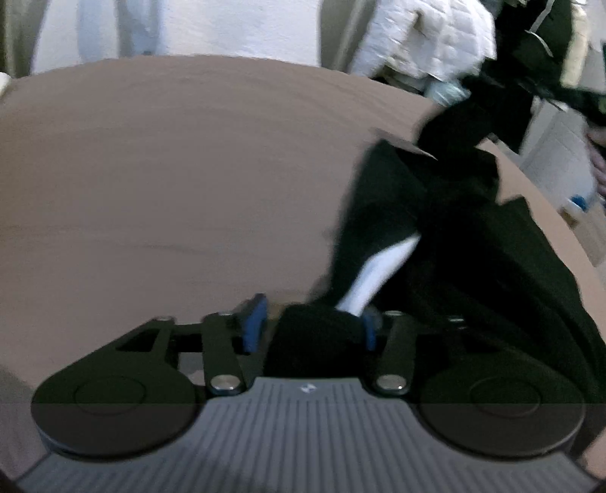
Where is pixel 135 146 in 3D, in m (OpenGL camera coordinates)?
(-0.158, 0.082, -0.219)

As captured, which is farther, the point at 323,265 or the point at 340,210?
the point at 340,210

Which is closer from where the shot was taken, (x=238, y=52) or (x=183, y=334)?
(x=183, y=334)

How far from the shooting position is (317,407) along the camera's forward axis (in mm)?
52

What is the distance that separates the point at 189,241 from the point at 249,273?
45 mm

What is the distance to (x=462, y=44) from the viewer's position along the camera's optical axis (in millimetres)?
763

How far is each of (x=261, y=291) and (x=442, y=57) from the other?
1128 millimetres

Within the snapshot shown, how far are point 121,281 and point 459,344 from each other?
0.17m

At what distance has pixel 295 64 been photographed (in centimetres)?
52.2

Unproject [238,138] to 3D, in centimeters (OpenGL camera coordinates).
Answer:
(-6.6, 9.6, -26.6)

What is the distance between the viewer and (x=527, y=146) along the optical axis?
7.851 feet

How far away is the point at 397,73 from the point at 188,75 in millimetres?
917

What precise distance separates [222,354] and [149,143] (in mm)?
230

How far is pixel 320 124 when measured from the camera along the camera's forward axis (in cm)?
33.4

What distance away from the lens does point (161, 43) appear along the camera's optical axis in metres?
0.48

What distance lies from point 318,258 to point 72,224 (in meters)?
0.18

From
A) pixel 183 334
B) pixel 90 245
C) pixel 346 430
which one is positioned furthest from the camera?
pixel 90 245

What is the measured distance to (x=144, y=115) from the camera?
10.10 inches

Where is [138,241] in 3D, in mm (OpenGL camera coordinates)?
(-108, -5, -160)

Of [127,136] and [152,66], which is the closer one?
[127,136]

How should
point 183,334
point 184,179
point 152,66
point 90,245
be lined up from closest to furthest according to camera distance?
point 183,334 → point 90,245 → point 184,179 → point 152,66

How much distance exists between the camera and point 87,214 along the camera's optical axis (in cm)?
15.9

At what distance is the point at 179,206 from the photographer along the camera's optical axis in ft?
0.62
